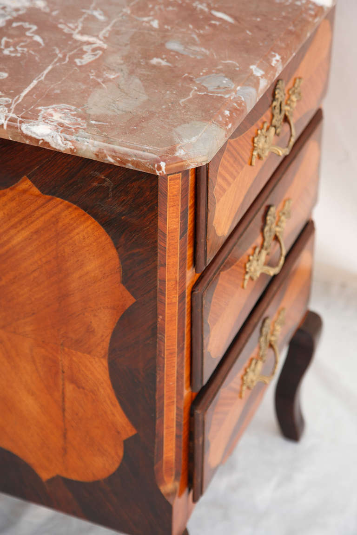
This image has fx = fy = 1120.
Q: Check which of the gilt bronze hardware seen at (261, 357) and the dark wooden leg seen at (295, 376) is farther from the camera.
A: dark wooden leg
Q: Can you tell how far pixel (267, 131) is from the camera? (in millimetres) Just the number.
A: 1174
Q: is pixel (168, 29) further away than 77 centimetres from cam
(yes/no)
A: yes
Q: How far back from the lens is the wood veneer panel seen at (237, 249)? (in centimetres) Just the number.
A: 118.7
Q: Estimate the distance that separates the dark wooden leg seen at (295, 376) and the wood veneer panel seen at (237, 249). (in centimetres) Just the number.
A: 43.5
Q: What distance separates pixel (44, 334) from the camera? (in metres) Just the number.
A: 1.153
